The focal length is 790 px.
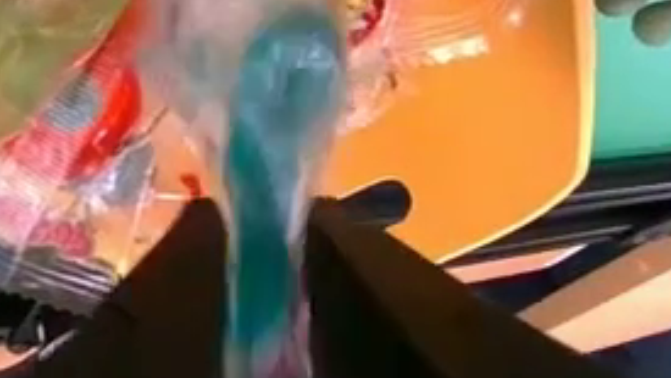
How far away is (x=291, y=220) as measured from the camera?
10.1cm

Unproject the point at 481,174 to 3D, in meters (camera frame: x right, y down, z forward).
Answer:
(0.031, -0.004, 0.182)

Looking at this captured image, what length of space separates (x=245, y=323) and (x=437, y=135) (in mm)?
96

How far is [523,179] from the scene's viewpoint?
17.7 cm

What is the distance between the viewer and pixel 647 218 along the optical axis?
1.627 feet

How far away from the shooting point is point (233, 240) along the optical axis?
9.9 cm

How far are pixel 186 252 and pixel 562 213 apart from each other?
390 mm

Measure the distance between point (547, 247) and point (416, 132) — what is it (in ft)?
1.054

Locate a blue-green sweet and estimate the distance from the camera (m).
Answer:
(269,169), 0.099 m

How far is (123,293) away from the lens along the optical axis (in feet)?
0.243

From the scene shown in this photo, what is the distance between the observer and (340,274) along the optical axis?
0.294 feet

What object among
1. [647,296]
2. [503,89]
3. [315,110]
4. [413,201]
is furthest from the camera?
[647,296]

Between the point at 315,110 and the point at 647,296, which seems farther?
the point at 647,296

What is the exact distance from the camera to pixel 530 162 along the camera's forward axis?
173mm

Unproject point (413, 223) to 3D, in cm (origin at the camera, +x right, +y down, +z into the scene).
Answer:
(1.8, 0.8, 19.8)

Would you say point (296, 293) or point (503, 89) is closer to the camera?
point (296, 293)

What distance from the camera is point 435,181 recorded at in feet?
0.625
